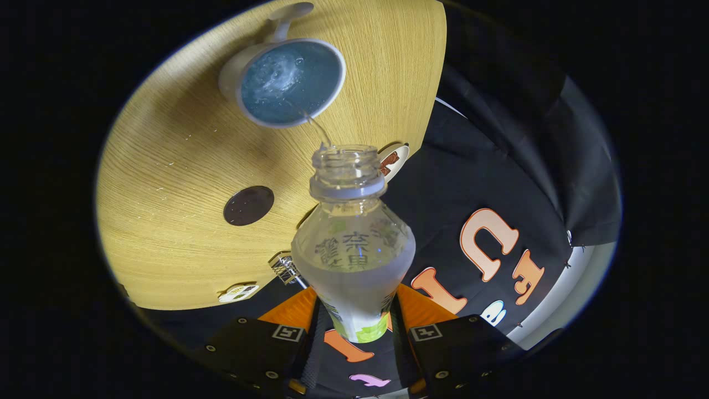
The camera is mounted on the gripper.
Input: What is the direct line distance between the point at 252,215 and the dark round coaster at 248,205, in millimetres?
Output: 40
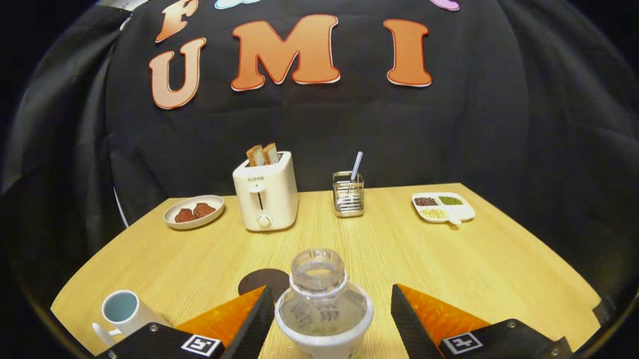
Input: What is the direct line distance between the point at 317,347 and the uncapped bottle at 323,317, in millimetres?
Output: 28
